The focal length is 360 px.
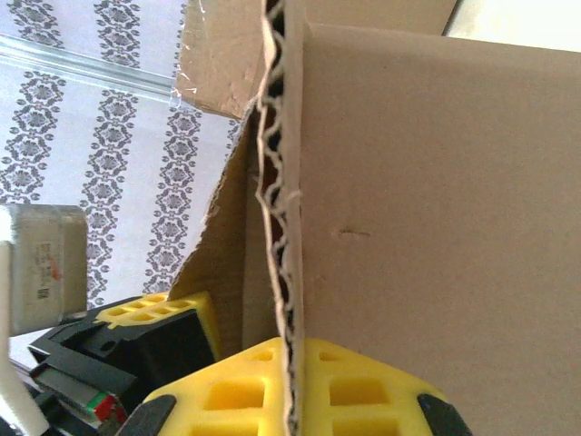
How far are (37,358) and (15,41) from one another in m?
0.761

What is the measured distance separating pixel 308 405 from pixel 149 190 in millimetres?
738

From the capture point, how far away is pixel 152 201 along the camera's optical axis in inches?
28.75

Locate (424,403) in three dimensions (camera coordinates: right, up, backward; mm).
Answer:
(23, -32, -61)

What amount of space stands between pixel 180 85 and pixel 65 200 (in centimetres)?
48.9

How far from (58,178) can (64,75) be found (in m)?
0.214

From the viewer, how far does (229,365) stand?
0.075 m

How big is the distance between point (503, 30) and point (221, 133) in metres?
0.633

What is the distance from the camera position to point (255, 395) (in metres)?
0.072

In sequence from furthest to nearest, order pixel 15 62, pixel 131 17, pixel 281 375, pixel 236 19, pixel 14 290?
pixel 15 62 > pixel 131 17 > pixel 236 19 > pixel 14 290 > pixel 281 375

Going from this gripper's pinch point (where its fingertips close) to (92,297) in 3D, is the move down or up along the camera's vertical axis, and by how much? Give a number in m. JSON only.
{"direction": "down", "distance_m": 0.104}

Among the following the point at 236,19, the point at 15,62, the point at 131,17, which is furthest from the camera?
the point at 15,62

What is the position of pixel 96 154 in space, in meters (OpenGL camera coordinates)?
(-0.387, 0.133, -0.706)

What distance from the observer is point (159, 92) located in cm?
76.6

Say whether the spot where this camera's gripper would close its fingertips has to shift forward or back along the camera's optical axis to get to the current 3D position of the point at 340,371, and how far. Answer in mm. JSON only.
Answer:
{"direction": "back", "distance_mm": 20}

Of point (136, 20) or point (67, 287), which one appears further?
point (136, 20)

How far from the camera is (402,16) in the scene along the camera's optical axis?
31.4cm

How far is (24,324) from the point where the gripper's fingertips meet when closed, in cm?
9.3

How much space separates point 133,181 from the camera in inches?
28.47

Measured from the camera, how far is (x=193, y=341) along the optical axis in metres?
0.173

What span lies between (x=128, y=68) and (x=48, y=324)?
743mm

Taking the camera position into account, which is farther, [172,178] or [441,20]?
[172,178]

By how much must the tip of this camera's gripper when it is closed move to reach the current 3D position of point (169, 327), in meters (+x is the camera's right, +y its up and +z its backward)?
(-0.055, -0.012, -0.067)

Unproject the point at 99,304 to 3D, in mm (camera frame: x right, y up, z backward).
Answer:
(-354, -153, -656)

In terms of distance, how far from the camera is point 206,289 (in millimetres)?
193

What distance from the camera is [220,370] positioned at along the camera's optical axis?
0.241ft
